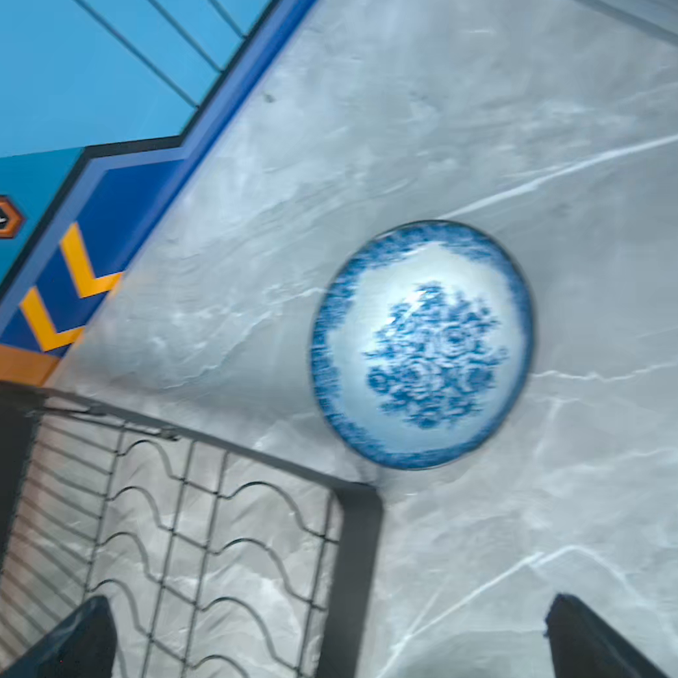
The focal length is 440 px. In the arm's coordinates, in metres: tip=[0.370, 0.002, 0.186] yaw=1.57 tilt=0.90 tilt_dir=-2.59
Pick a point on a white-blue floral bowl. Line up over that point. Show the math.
White-blue floral bowl: at (425, 325)
Spot straight below the gripper: (500, 542)
Offset right in the image ≈ -0.030 m
Offset up in the image ≈ 0.117 m
Image right, in the arm's axes = (cos(yaw), sin(yaw)) = (cos(1.57), sin(1.57)) = (0.001, 1.000)
Image up, in the arm's axes = (-sin(yaw), cos(yaw)) = (-1.000, 0.001)
Move = offset right * image right + offset up * image up = -0.030 * (0.001, 1.000) + 0.117 * (-1.000, 0.001) = (-0.117, -0.030) m
Goal = tip + move = (0.370, 0.002) + (-0.117, -0.030) = (0.253, -0.028) m
Length of the move = sqrt((-0.117)^2 + (-0.030)^2) = 0.121 m
Lined up to begin with (within 0.02 m)? 0.121 >= 0.02, so no
